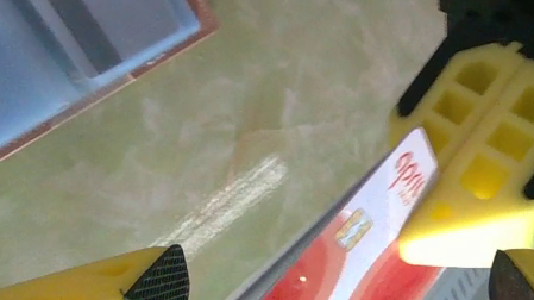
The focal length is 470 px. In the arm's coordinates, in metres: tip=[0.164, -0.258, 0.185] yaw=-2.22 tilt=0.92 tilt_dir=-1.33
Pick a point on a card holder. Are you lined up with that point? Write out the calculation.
Card holder: pixel (61, 12)
Where the gripper would land if it went straight down: (317, 237)
Gap right in the picture ≈ -0.033 m
Gap up in the picture ≈ 0.084 m
Picture right, in the arm's axes = (cos(yaw), sin(yaw)) = (cos(-2.22), sin(-2.22)) = (-0.605, -0.797)
Picture up, in the arm's axes = (-sin(yaw), cos(yaw)) = (0.797, -0.605)
Move = gap right * picture right + gap up * picture up = -0.033 * (-0.605, -0.797) + 0.084 * (0.797, -0.605) = (0.087, -0.025) m
New position = tip + move = (0.164, -0.258) + (0.087, -0.025) = (0.251, -0.283) m
Distance to move = sqrt(0.087^2 + (-0.025)^2) = 0.091 m
Lined up (within 0.02 m)? 0.091 >= 0.02, so no
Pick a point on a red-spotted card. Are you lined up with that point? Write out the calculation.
Red-spotted card: pixel (351, 292)
Where the gripper would land if it went straight down: (317, 237)
Gap right in the picture ≈ 0.021 m
Gap up in the picture ≈ -0.016 m
Picture right, in the arm's axes = (cos(yaw), sin(yaw)) = (cos(-2.22), sin(-2.22)) = (-0.605, -0.797)
Picture up, in the arm's axes = (-sin(yaw), cos(yaw)) = (0.797, -0.605)
Move = gap right * picture right + gap up * picture up = 0.021 * (-0.605, -0.797) + (-0.016) * (0.797, -0.605) = (-0.025, -0.007) m
New position = tip + move = (0.164, -0.258) + (-0.025, -0.007) = (0.139, -0.265) m
Distance to move = sqrt((-0.025)^2 + (-0.007)^2) = 0.026 m
Lined up (within 0.02 m)? 0.026 >= 0.02, so no
